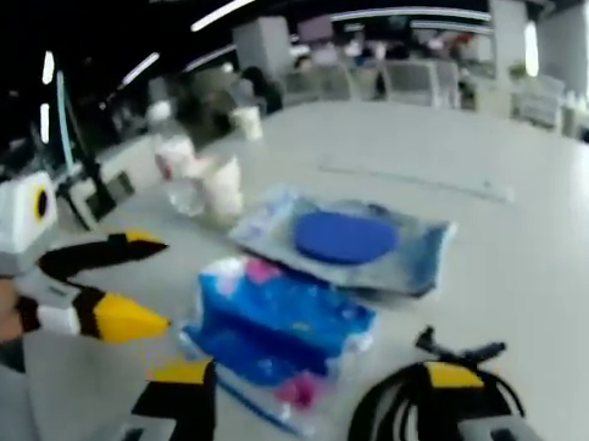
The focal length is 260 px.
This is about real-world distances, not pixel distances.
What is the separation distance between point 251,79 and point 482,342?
3267mm

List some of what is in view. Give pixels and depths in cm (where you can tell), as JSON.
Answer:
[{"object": "wrapper", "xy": [277, 324], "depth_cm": 16.7}, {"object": "bottle", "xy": [172, 167], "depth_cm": 33.1}, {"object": "cable", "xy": [405, 434]}]

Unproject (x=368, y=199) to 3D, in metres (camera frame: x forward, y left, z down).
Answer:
(0.315, -0.092, -0.028)

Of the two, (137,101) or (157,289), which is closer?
(157,289)

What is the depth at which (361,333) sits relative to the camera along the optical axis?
6.19 inches

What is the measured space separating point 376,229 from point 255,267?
12.1 cm

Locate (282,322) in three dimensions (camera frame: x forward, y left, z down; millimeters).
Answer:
(172, 9, 71)

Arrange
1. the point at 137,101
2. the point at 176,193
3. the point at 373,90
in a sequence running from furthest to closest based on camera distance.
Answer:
the point at 137,101, the point at 373,90, the point at 176,193

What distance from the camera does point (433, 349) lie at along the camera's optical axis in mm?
132

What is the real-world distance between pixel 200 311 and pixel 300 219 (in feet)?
0.473

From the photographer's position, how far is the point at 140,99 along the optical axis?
175.44 inches

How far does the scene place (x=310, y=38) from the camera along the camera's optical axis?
107.25 inches

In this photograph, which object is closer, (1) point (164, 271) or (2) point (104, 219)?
(1) point (164, 271)

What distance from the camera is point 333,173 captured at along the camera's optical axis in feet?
1.289

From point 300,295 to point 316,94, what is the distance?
2.574 metres

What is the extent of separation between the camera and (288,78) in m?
2.496

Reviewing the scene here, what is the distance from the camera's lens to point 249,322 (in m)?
0.169

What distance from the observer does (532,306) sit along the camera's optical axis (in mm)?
140
